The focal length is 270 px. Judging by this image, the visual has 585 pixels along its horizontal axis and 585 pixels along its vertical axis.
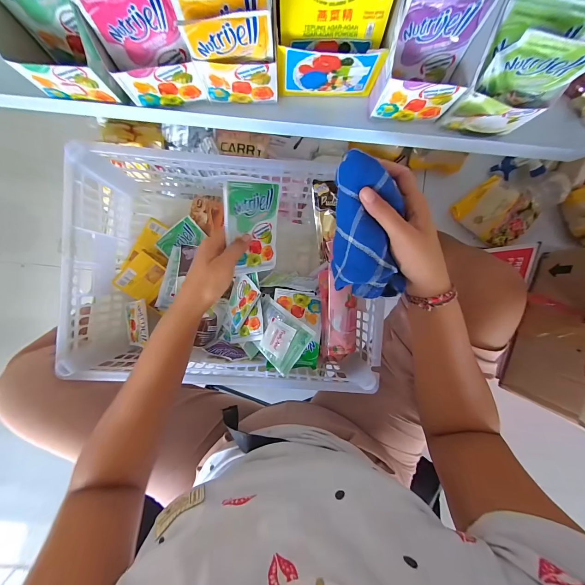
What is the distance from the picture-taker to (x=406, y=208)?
0.896 feet

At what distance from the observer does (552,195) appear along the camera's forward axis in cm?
69.7

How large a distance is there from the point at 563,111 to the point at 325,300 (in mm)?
401

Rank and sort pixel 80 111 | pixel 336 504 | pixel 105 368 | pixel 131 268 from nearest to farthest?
pixel 336 504 → pixel 105 368 → pixel 131 268 → pixel 80 111

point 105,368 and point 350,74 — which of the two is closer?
point 350,74

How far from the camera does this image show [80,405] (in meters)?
0.416

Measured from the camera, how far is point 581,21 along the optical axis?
224 millimetres

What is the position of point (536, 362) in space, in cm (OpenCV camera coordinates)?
(49.9, 14.4, 54.8)

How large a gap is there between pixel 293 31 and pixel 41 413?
56.0 cm

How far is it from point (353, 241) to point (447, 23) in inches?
8.59

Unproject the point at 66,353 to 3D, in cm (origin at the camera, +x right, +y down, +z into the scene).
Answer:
(-30.3, 8.2, 35.9)

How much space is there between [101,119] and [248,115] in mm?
482

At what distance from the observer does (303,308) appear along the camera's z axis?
0.421 meters

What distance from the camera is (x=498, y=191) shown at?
708mm

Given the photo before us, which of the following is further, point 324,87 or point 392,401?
point 392,401

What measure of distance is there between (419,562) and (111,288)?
503 mm

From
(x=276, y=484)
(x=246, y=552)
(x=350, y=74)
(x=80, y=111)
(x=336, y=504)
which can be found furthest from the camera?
(x=80, y=111)

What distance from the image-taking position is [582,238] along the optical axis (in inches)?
29.33

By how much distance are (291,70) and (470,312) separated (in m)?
0.355

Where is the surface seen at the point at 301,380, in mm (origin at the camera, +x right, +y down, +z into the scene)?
(12, 126, 385)

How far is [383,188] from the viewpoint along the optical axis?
25.6 centimetres

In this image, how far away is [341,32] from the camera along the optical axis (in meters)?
0.259

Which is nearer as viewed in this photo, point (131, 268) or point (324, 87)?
point (324, 87)
